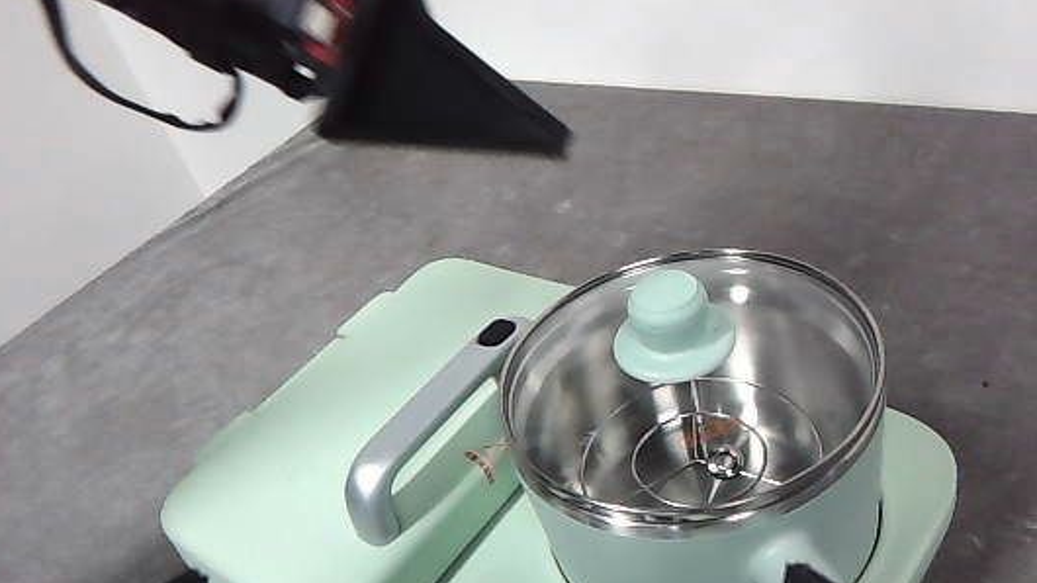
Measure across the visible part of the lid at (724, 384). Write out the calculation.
Actual size ≈ 15.3 cm
Edge pixels: (503, 411), (884, 366)
Apparent size = √((884 - 503)² + (411 - 366)²) = 384 px
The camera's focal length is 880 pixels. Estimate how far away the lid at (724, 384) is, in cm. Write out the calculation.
Distance from the camera = focal length × actual size / apparent size = 880 × 15.3 / 384 = 35.1 cm
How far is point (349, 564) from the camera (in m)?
0.41
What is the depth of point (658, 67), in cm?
84.6
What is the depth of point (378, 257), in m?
0.78
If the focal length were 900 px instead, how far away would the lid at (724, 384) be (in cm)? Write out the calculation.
Distance from the camera = focal length × actual size / apparent size = 900 × 15.3 / 384 = 35.9 cm
